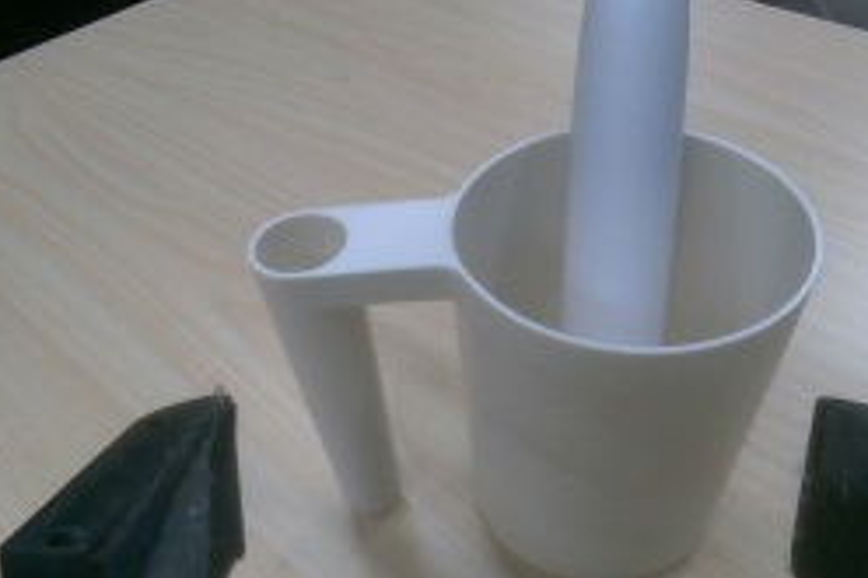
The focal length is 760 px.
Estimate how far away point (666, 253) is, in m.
0.170
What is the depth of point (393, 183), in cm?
34.1
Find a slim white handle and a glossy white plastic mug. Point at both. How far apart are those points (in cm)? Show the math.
Slim white handle: pixel (341, 257), depth ≈ 15.4 cm
Glossy white plastic mug: pixel (610, 425), depth ≈ 15.0 cm
Offset in the image plane ≈ 6.3 cm
Depth offset = 15.4 - 15.0 = 0.4 cm
Distance = sqrt(offset in the image plane^2 + depth offset^2) = sqrt(6.3^2 + 0.4^2) = 6.3 cm
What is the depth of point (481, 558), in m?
0.218
